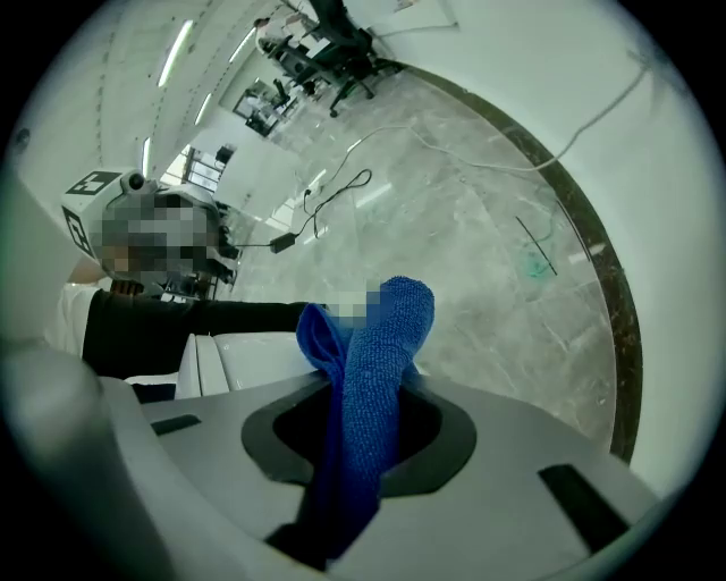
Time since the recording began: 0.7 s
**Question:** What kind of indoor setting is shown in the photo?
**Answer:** An office-like room

**Question:** Distance, the blue cloth at <369, 386> to the point at <357, 345>, in mm? Answer in JSON.
**Answer:** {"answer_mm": 22}

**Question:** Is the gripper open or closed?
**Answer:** The gripper is closed around the item it is holding.

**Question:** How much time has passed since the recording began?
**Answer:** 0.7 seconds

**Question:** Could you estimate how far the blue cloth at <369, 386> is from the camera, in mm? Answer in JSON.
**Answer:** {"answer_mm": 74}

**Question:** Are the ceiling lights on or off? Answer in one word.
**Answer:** On

